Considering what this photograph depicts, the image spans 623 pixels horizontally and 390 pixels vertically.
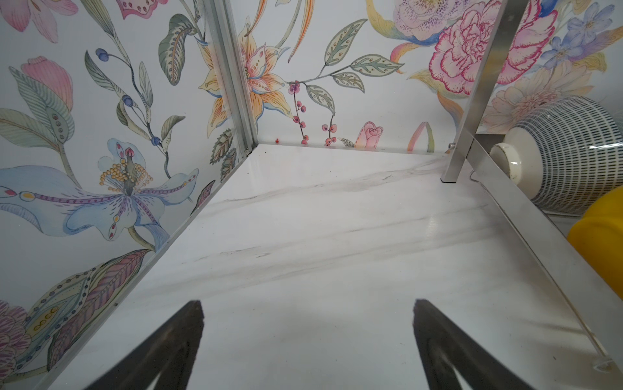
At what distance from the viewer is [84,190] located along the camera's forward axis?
242 millimetres

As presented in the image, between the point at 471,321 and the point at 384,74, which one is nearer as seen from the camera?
the point at 471,321

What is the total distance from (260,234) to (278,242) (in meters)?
0.03

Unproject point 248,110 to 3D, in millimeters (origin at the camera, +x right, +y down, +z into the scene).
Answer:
(-134, -162, 487)

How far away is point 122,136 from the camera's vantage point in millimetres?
275

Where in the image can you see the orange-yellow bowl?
(599, 236)

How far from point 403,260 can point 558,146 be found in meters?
0.17

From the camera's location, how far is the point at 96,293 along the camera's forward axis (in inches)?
10.30

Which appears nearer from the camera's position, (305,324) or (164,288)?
(305,324)

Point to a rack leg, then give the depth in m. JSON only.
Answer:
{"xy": [472, 118], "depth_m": 0.280}

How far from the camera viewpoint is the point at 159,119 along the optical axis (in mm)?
320

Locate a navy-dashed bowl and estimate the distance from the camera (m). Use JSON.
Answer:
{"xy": [566, 152], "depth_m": 0.192}

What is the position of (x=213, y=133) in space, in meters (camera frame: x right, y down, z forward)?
(-0.188, -0.104, 0.435)

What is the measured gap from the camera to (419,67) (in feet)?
1.26

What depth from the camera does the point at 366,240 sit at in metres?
0.27

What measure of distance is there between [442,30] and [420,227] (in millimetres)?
302

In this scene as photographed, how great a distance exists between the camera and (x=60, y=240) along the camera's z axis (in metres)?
0.23

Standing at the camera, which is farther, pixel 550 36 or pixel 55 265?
pixel 550 36

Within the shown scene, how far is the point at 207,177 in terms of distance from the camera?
0.43 m

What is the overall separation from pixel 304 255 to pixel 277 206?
0.09 m
